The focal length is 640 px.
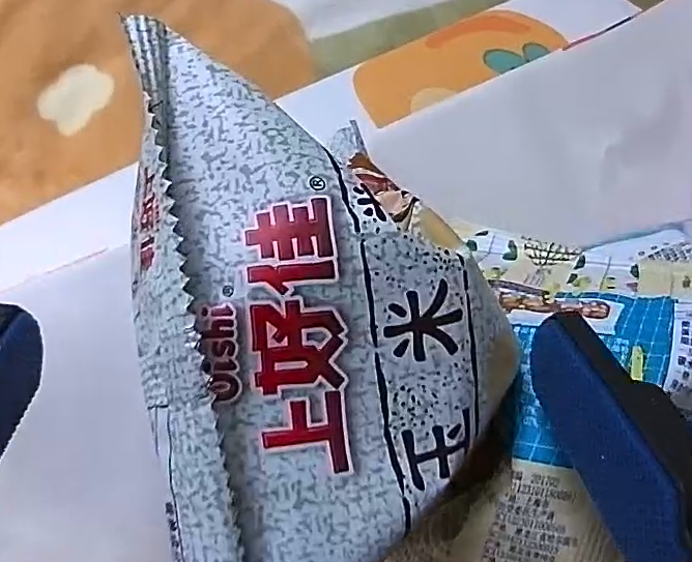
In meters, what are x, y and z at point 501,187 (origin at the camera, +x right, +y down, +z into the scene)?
(0.052, -0.029, 0.205)

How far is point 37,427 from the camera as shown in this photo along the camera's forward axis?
0.557ft

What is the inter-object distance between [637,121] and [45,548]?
24.8cm

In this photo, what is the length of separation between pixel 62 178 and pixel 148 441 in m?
0.226

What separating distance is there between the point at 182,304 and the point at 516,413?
0.242 feet

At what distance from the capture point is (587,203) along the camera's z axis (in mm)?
214

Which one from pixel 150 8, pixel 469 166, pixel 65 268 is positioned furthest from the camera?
pixel 150 8

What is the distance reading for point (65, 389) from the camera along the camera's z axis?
172 millimetres

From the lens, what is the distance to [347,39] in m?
0.399

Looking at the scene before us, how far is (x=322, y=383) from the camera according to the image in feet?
0.336

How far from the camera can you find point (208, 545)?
0.091 meters

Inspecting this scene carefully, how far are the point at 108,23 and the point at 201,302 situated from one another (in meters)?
0.335

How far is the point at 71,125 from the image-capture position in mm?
349

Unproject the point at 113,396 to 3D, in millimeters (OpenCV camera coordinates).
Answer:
(-66, 36, 176)

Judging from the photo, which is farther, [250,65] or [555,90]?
[250,65]

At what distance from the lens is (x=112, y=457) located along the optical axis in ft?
0.571

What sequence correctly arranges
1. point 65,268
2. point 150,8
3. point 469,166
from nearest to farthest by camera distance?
point 65,268 < point 469,166 < point 150,8

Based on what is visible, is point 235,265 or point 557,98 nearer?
point 235,265

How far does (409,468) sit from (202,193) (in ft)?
0.194

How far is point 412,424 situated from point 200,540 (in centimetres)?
4.0

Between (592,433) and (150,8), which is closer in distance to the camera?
(592,433)

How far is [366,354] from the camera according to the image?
0.347 ft

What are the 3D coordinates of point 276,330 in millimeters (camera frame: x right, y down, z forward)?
(-11, 8, 100)
